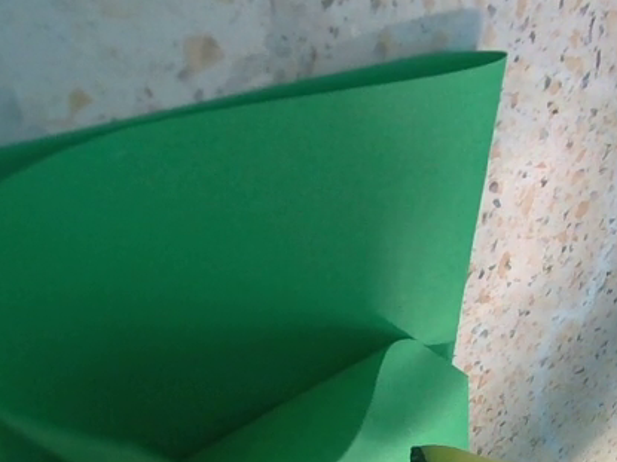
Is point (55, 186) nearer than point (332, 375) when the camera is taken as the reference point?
Yes

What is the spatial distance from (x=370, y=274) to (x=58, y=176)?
4.4 centimetres

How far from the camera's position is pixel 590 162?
0.109m

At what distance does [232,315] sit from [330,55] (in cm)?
3.2

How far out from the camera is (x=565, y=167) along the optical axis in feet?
0.342

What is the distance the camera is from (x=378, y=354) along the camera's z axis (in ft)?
0.298

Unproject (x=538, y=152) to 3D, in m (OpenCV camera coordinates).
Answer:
(0.039, -0.013, 0.097)

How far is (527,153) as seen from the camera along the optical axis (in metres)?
0.095

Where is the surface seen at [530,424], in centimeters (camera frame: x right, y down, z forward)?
(6.0, 5.2, 15.0)

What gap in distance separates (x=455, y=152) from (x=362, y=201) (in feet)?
0.055

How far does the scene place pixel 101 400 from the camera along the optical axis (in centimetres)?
6.6

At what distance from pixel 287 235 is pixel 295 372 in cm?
2.3

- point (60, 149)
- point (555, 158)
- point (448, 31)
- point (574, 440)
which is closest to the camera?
point (60, 149)

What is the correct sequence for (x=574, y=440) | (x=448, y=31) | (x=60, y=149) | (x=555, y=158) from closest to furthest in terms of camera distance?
(x=60, y=149), (x=448, y=31), (x=555, y=158), (x=574, y=440)

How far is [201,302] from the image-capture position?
0.220ft

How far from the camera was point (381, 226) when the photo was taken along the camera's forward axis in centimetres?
7.8

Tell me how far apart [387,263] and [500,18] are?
37 mm

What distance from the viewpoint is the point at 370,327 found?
87mm

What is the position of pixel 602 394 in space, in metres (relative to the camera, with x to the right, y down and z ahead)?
(0.096, 0.053, 0.179)

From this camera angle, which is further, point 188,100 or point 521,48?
point 521,48

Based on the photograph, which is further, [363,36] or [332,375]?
[332,375]

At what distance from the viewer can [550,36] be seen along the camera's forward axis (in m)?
0.085
